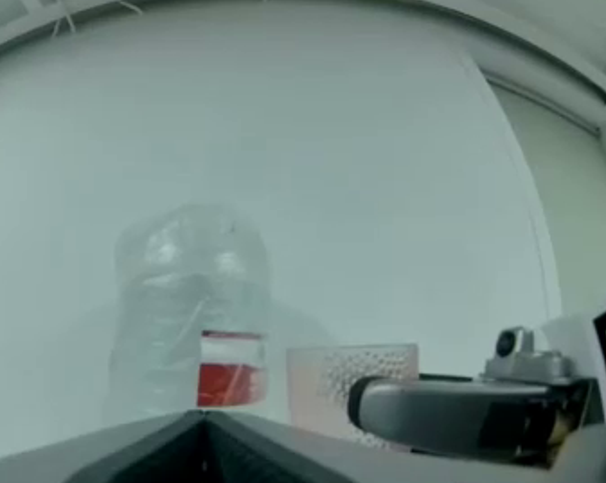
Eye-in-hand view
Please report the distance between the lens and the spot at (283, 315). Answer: 24.1in
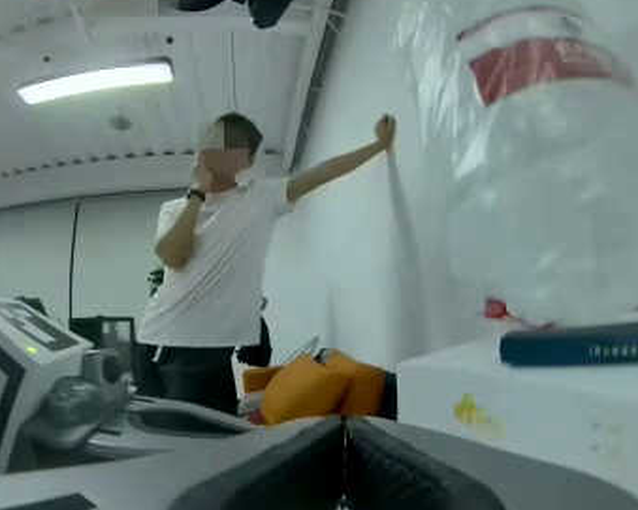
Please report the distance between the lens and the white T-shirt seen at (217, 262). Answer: 35.4in
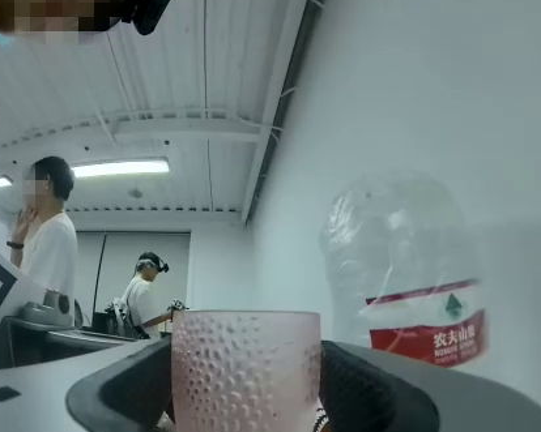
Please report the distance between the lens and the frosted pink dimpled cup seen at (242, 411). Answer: 2.5in
